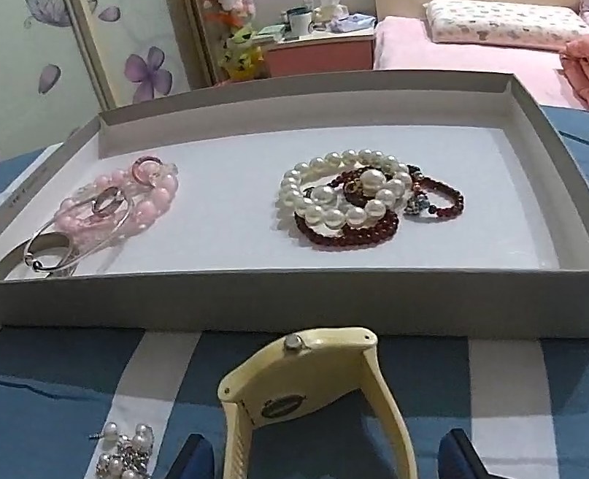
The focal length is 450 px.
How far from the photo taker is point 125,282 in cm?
16.0

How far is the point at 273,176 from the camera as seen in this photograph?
0.264 m

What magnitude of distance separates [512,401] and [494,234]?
8.6 cm

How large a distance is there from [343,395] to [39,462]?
0.395 ft

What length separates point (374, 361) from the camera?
11.7 centimetres

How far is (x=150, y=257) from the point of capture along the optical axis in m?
0.224

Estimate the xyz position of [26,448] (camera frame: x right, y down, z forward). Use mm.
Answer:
(-111, 78, 144)

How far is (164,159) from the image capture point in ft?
1.038

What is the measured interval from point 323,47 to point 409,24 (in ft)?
1.250

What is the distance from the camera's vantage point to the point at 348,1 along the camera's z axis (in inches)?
74.82

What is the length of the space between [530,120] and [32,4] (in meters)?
1.457

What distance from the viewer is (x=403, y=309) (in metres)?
0.144

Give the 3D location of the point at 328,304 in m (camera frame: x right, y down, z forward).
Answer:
(0.011, 0.022, 0.149)

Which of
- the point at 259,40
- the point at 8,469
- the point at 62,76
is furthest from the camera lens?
the point at 259,40

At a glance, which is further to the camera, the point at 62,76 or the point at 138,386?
the point at 62,76

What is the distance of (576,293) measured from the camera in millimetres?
123

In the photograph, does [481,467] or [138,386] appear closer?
[481,467]

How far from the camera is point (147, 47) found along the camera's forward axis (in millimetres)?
1702

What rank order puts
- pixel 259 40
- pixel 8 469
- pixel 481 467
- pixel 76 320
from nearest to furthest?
1. pixel 481 467
2. pixel 8 469
3. pixel 76 320
4. pixel 259 40

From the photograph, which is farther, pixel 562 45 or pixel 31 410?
pixel 562 45

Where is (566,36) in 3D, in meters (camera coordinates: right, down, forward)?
(0.963, -0.811, 1.330)

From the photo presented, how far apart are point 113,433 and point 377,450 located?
9.4 cm

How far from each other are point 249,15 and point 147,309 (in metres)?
2.072
